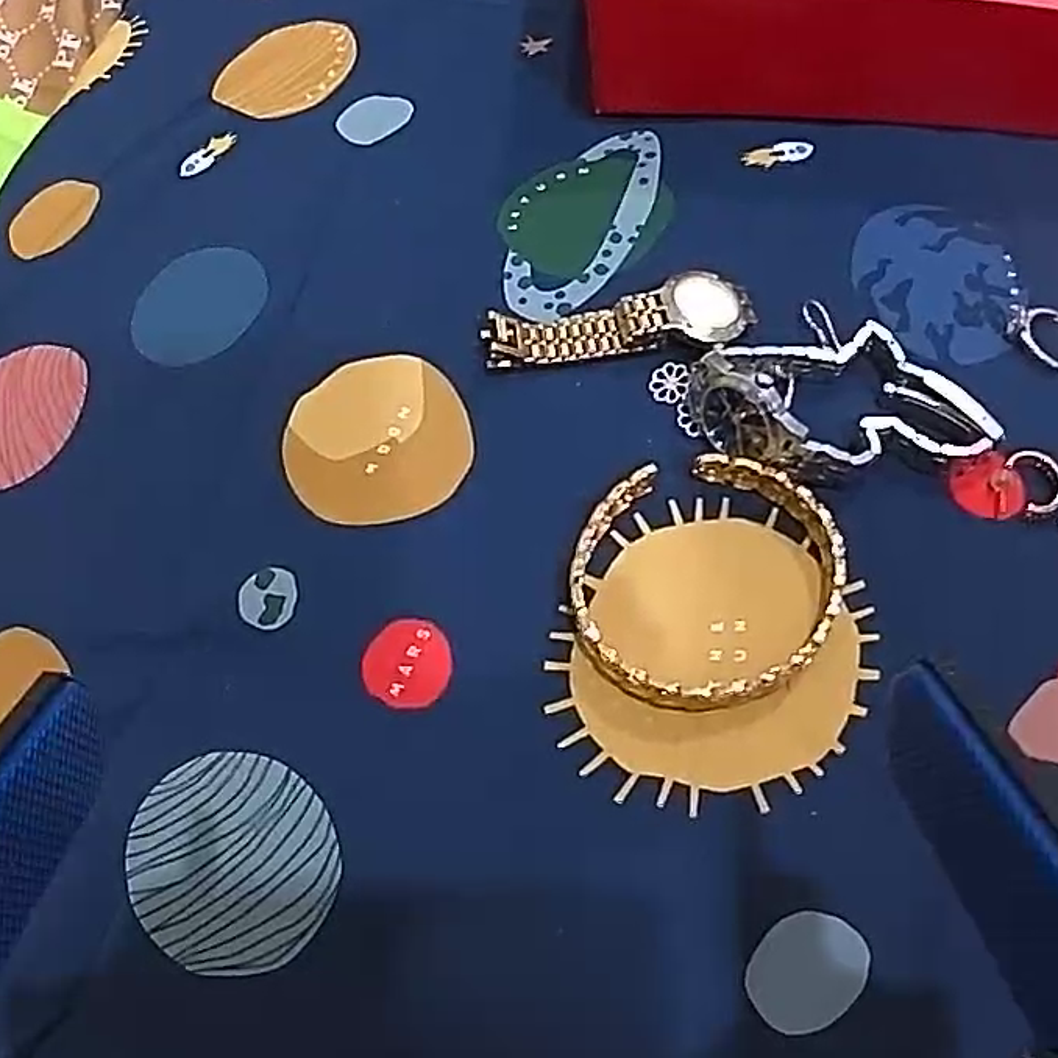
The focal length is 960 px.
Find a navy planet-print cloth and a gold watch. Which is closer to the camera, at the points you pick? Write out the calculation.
Navy planet-print cloth: at (454, 1019), depth ≈ 15.2 cm
Gold watch: at (698, 309), depth ≈ 23.0 cm
Compare the depths: 15.2 < 23.0
Closer to the camera: navy planet-print cloth
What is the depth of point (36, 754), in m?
0.09
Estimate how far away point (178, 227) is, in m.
0.28
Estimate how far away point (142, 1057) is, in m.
0.15
